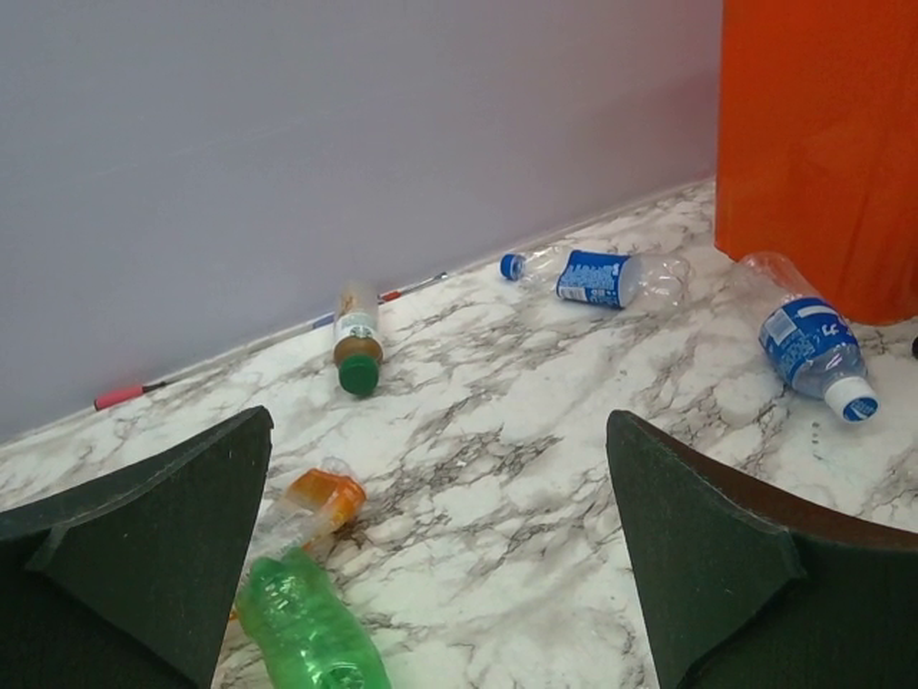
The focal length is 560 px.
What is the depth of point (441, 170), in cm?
70.9
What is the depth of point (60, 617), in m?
0.071
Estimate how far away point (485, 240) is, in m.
0.785
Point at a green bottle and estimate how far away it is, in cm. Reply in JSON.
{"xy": [313, 645], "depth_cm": 33.2}
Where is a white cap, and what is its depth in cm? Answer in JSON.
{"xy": [852, 401], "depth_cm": 42.2}
